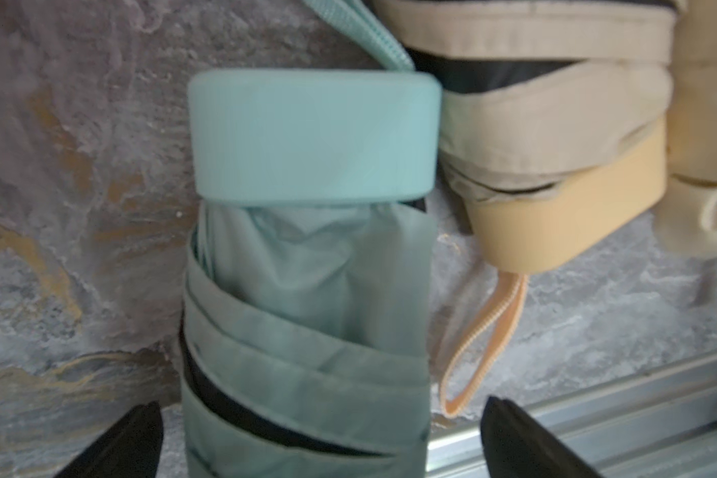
If you counted objects on each side of the photo's vertical midline, which side's count, right or left, would include the tan umbrella seen at (530, 120)?
(a) left (b) right
b

Moving the tan umbrella seen at (530, 120) away from the photo's centre by pushing: which side is the pusher on, left or right?
(a) left (b) right
a

Trimming the picture strip by strip from its bottom, does the mint umbrella seen at (307, 311) survive longer than the tan umbrella seen at (530, 120)?
(a) yes (b) no
b

